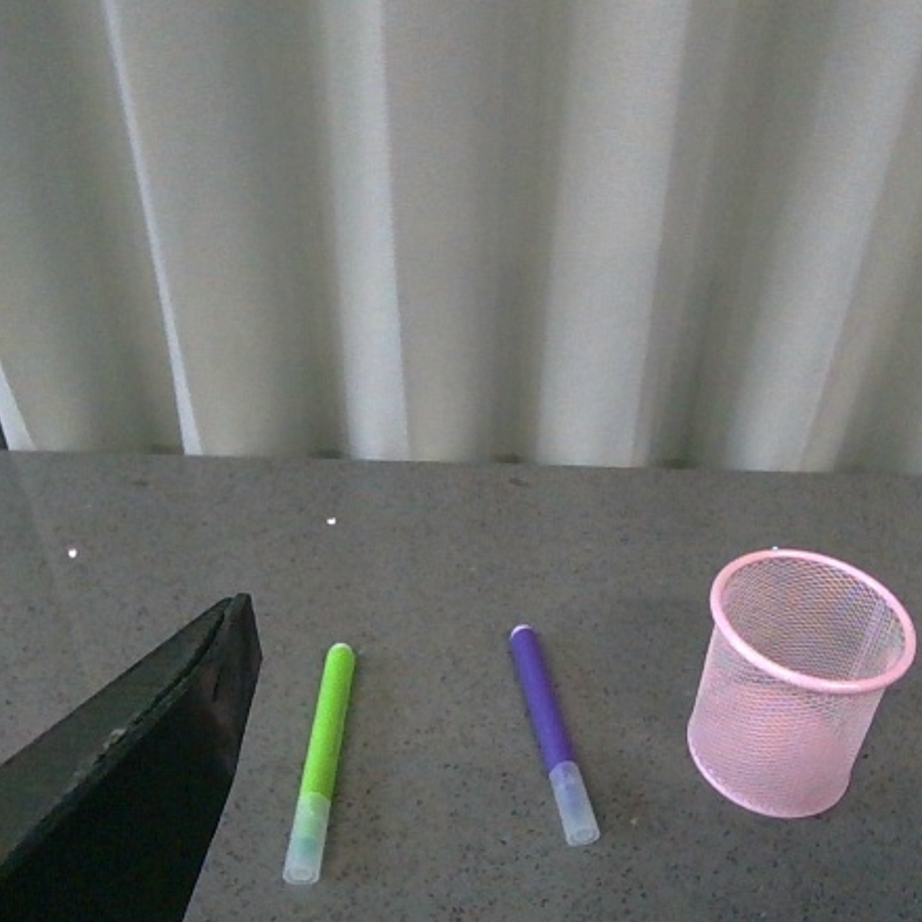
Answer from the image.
Query: For the tool to point directly at the purple pen at (556, 749), does it move up or down in the camera picture?
Result: The answer is down.
Query: If the gripper moves 50cm in the direction it points, is it still short of the purple pen at (556, 749), or not? (Y/N)
Result: N.
